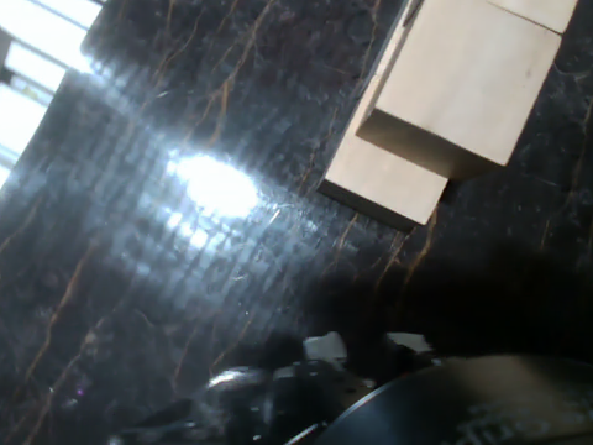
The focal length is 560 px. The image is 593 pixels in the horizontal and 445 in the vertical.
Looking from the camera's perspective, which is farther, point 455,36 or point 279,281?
point 279,281

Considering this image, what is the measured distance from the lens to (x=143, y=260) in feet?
1.106

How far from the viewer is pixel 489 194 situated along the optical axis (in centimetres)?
35.3

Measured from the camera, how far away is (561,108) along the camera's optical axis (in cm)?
35.8

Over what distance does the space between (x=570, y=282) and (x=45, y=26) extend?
36.0 centimetres

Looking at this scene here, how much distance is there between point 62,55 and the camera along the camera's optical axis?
0.341 m

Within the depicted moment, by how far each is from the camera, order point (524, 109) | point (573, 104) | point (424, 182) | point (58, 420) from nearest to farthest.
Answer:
point (524, 109)
point (424, 182)
point (58, 420)
point (573, 104)

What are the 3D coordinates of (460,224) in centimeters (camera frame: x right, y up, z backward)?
(10.1, -0.1, -35.1)

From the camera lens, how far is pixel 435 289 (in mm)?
349

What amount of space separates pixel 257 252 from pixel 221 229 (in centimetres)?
2.6

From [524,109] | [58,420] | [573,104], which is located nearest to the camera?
[524,109]

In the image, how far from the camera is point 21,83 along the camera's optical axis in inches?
13.36

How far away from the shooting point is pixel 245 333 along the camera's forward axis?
34.0 centimetres

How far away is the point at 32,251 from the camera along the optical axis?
333 millimetres

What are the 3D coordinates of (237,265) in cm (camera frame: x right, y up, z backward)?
(-3.6, -2.6, -34.1)

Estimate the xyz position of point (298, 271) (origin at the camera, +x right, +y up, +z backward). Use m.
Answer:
(0.001, -0.030, -0.343)

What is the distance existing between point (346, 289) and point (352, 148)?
9.7cm

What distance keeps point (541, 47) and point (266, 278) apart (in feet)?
0.626

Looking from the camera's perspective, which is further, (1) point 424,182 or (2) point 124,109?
(2) point 124,109

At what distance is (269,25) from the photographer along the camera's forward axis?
34.7 cm

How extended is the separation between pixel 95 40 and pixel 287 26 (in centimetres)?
11.8

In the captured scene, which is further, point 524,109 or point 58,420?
point 58,420

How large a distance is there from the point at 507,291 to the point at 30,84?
320 mm
